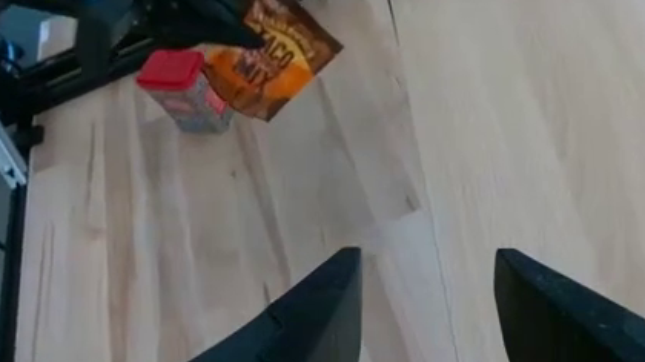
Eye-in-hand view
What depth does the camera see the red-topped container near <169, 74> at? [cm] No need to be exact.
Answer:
Roughly 51 cm.
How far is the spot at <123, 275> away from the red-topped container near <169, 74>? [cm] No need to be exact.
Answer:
Around 20 cm, point to point.
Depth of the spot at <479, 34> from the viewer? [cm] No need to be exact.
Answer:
Maybe 33 cm.
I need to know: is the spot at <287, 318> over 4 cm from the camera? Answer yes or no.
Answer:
yes
